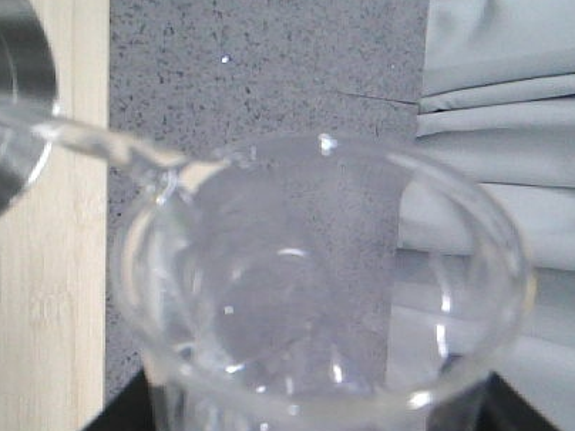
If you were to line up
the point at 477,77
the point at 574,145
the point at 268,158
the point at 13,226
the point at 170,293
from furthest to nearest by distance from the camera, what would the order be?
the point at 477,77 → the point at 574,145 → the point at 13,226 → the point at 268,158 → the point at 170,293

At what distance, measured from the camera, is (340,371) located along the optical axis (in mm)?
117

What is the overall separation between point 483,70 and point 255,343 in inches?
17.50

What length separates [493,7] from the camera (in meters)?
0.52

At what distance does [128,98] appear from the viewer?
321 mm

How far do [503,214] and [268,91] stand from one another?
196 mm

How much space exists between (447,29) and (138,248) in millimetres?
475

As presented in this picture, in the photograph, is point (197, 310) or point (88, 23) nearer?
point (197, 310)

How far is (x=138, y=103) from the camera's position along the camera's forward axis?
32.6cm

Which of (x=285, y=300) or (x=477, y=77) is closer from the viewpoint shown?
(x=285, y=300)

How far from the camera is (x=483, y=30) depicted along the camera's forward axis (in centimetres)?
51.8

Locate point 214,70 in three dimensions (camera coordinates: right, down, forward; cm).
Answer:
(-3.8, -7.5, 36.3)

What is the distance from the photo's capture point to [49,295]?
0.28 metres

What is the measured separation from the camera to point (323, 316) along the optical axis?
4.80 inches

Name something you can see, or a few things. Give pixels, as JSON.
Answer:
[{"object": "clear glass beaker", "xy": [322, 322]}]

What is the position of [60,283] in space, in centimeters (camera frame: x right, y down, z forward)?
(-9.1, 2.8, 28.6)

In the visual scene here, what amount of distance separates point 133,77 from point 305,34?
0.446ft

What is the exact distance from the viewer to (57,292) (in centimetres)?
28.5
